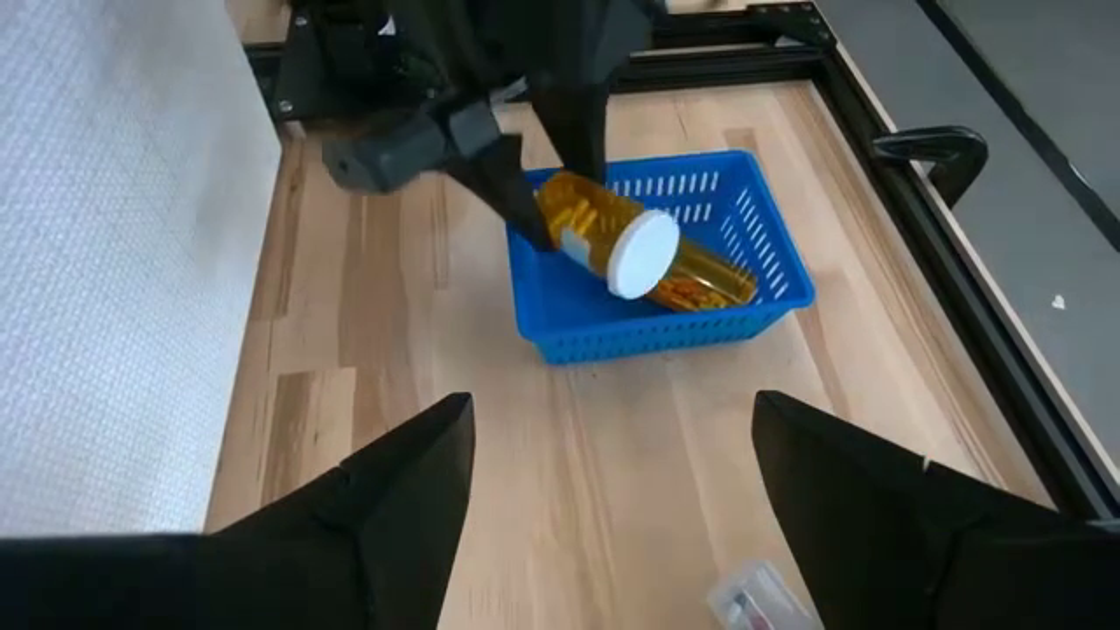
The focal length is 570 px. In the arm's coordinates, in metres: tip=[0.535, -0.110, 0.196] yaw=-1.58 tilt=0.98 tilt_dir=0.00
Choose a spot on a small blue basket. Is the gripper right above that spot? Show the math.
Small blue basket: at (569, 340)
Spot straight below the gripper: (598, 598)
Offset right in the picture ≈ -0.014 m
Offset up in the picture ≈ 0.114 m
Picture right, in the arm's axes = (cos(yaw), sin(yaw)) = (cos(-1.58), sin(-1.58)) = (-0.009, -1.000)
Picture up, in the arm's axes = (-sin(yaw), cos(yaw)) = (1.000, -0.009)
Move = offset right * picture right + offset up * picture up = -0.014 * (-0.009, -1.000) + 0.114 * (1.000, -0.009) = (0.114, 0.013) m
Target = tip + move = (0.535, -0.110) + (0.114, 0.013) = (0.649, -0.097) m
Distance to move = sqrt(0.114^2 + 0.013^2) = 0.115 m
Lined up (within 0.02 m)? 0.115 >= 0.02, so no
